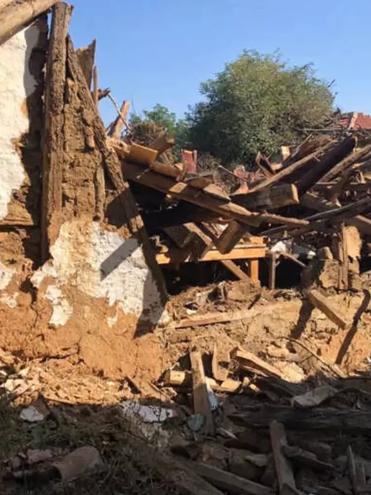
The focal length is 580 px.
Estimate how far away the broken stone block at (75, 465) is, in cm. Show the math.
Opposite edges: (58, 473), (99, 452)
True size ≈ 33.1 cm
Size in pixels = √((99 - 58)² + (473 - 452)²) = 46 px
Depth = focal length · true size / size in pixels = 580 · 33.1 / 46 = 417.3 cm
